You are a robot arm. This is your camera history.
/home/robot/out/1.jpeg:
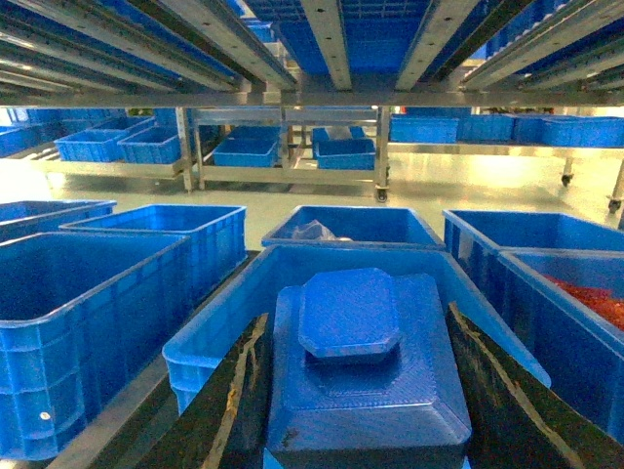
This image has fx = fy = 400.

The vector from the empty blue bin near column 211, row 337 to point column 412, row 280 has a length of 362 millimetres.
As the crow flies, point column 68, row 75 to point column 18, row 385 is 702 millimetres.
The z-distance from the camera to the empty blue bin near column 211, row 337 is 419 millimetres.
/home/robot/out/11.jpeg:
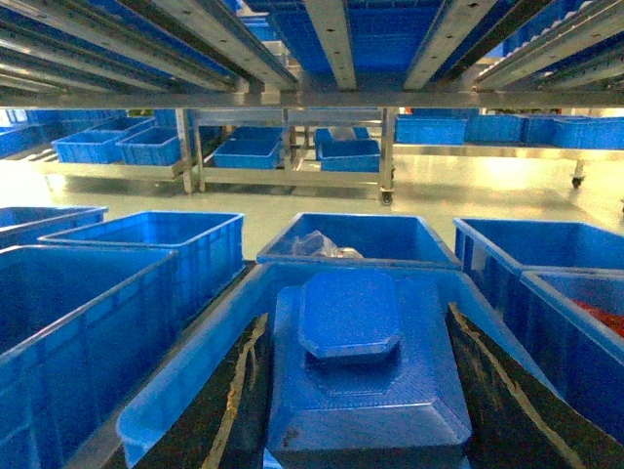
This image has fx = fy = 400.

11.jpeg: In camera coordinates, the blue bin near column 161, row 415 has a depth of 306 millimetres.
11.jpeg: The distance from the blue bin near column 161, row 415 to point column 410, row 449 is 293 millimetres.
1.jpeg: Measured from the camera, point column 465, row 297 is 521 millimetres away.
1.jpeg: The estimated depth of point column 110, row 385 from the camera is 509 millimetres.
